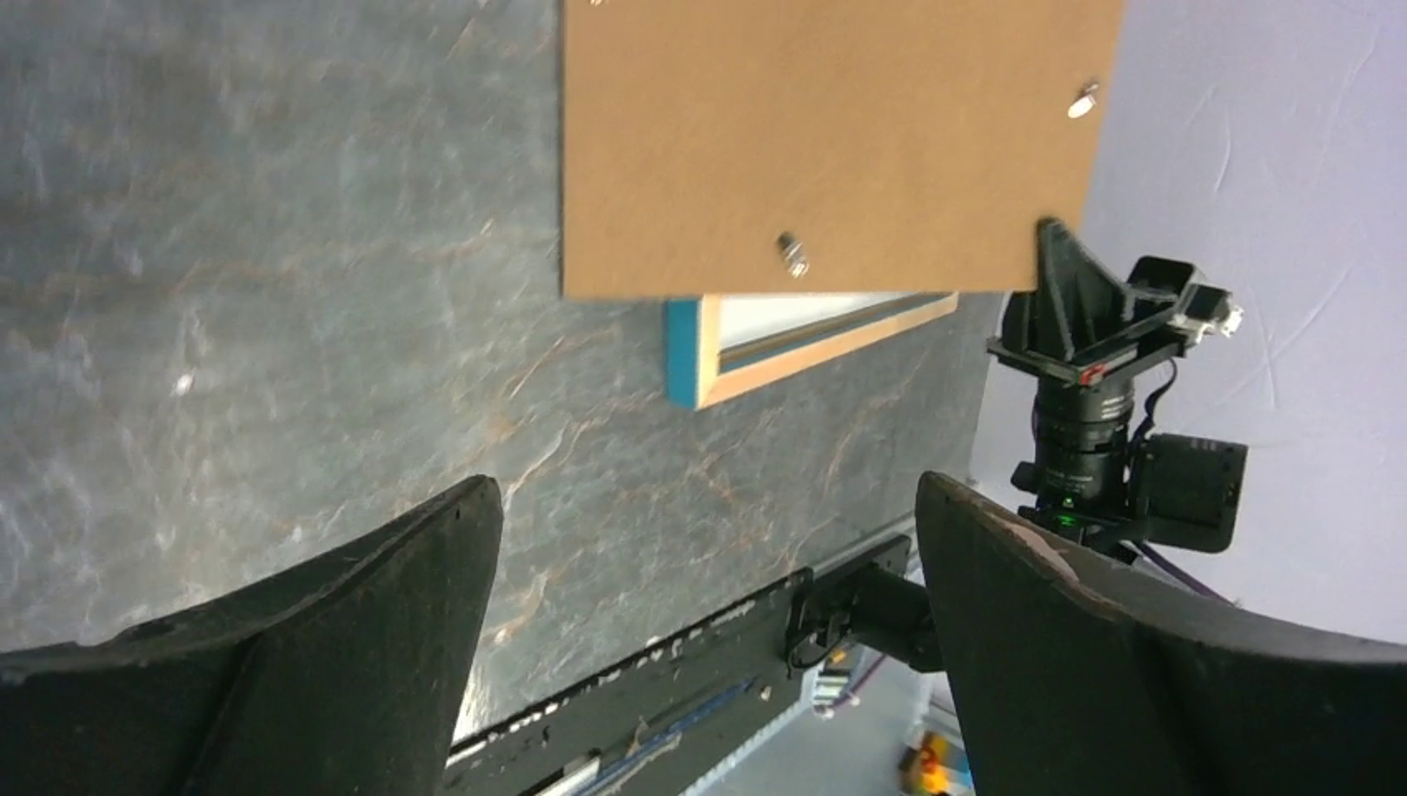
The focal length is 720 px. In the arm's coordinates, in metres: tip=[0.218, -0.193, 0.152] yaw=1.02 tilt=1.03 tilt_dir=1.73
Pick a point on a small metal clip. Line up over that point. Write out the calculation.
Small metal clip: at (788, 244)
Spot straight below the gripper: (371, 382)
Error right in the image ≈ 0.179 m
Error up in the image ≈ 0.034 m
Image right, in the arm's axes = (cos(yaw), sin(yaw)) = (cos(1.02), sin(1.02)) = (0.523, 0.852)
Image up, in the arm's axes = (-sin(yaw), cos(yaw)) = (-0.852, 0.523)
Move = error right · image right + error up · image up = 0.179 · (0.523, 0.852) + 0.034 · (-0.852, 0.523) = (0.065, 0.170) m
New position = tip + move = (0.218, -0.193) + (0.065, 0.170) = (0.283, -0.023) m
Distance to move = √(0.065² + 0.170²) = 0.182 m
Already lined up (within 0.02 m)? 0.182 ≥ 0.02, so no
